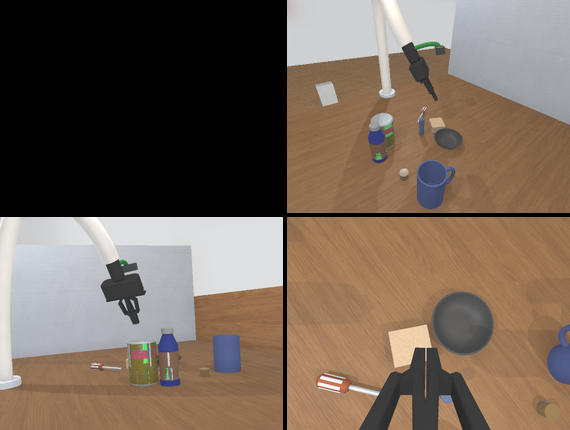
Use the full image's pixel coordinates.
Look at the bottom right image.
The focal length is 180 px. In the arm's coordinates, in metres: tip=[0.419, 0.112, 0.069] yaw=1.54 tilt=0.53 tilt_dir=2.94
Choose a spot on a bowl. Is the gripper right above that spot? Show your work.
Bowl: pixel (462, 323)
Spot straight below the gripper: (418, 353)
Offset right in the image ≈ 0.079 m
Offset up in the image ≈ 0.052 m
Image right, in the arm's axes = (cos(yaw), sin(yaw)) = (cos(1.54), sin(1.54)) = (0.031, 1.000)
Image up, in the arm's axes = (-sin(yaw), cos(yaw)) = (-1.000, 0.031)
Move = offset right × image right + offset up × image up = 0.079 × (0.031, 1.000) + 0.052 × (-1.000, 0.031) = (-0.050, 0.081) m
Goal = tip + move = (0.419, 0.112) + (-0.050, 0.081) = (0.369, 0.193) m
Length of the move = √((-0.050)² + 0.081²) = 0.095 m
Lined up (within 0.02 m)? 0.095 ≥ 0.02, so no
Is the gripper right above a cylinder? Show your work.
Cylinder: pixel (548, 410)
Spot straight below the gripper: (418, 353)
Offset right in the image ≈ 0.218 m
Offset up in the image ≈ -0.091 m
Image right, in the arm's axes = (cos(yaw), sin(yaw)) = (cos(1.54), sin(1.54)) = (0.031, 1.000)
Image up, in the arm's axes = (-sin(yaw), cos(yaw)) = (-1.000, 0.031)
Move = offset right × image right + offset up × image up = 0.218 × (0.031, 1.000) + (-0.091) × (-1.000, 0.031) = (0.098, 0.215) m
Goal = tip + move = (0.419, 0.112) + (0.098, 0.215) = (0.517, 0.327) m
Length of the move = √(0.098² + 0.215²) = 0.236 m
Lined up (within 0.02 m)? 0.236 ≥ 0.02, so no
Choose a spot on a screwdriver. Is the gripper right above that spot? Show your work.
Screwdriver: pixel (340, 384)
Spot straight below the gripper: (418, 353)
Offset right in the image ≈ -0.114 m
Offset up in the image ≈ -0.048 m
Image right, in the arm's axes = (cos(yaw), sin(yaw)) = (cos(1.54), sin(1.54)) = (0.031, 1.000)
Image up, in the arm's axes = (-sin(yaw), cos(yaw)) = (-1.000, 0.031)
Move = offset right × image right + offset up × image up = -0.114 × (0.031, 1.000) + (-0.048) × (-1.000, 0.031) = (0.044, -0.115) m
Goal = tip + move = (0.419, 0.112) + (0.044, -0.115) = (0.463, -0.003) m
Length of the move = √(0.044² + (-0.115)²) = 0.123 m
Lined up (within 0.02 m)? 0.123 ≥ 0.02, so no
